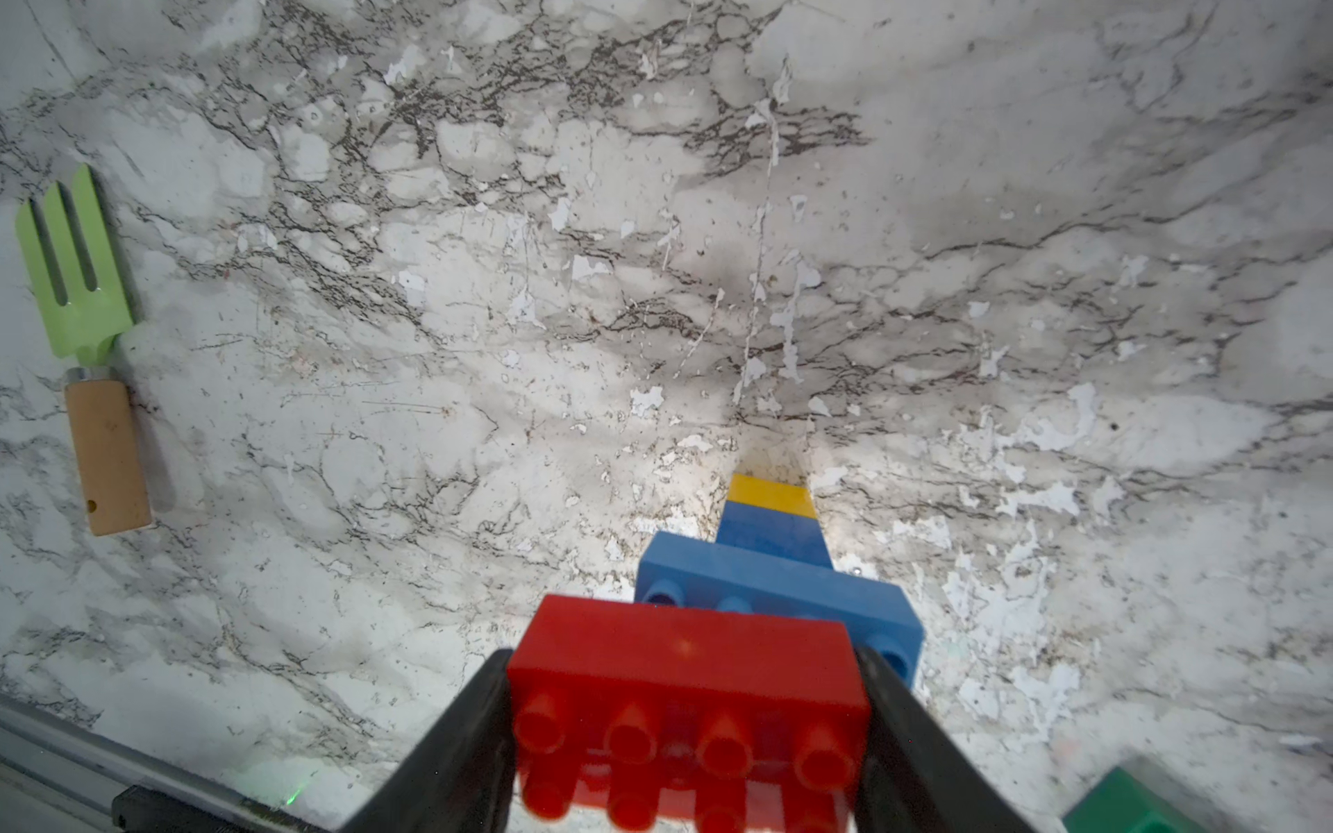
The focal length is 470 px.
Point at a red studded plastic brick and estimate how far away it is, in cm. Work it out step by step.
Pixel: (687, 707)
Opposite edges: (512, 705), (864, 738)
Size in the image = √((864 − 512)² + (738 − 705)²) = 354 px
True size ≈ 5.3 cm
Depth = focal length × true size ÷ size in the image = 470 × 5.3 ÷ 354 = 7.0 cm
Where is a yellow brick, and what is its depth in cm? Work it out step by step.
Pixel: (757, 493)
Opposite edges: (729, 486), (812, 504)
Size in the image = √((812 − 729)² + (504 − 486)²) = 85 px
True size ≈ 3.3 cm
Depth = focal length × true size ÷ size in the image = 470 × 3.3 ÷ 85 = 18.2 cm
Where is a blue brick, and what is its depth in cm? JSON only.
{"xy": [691, 574], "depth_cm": 10.4}
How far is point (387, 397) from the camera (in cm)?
23.6
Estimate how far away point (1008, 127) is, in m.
0.165
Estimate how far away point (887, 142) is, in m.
0.174
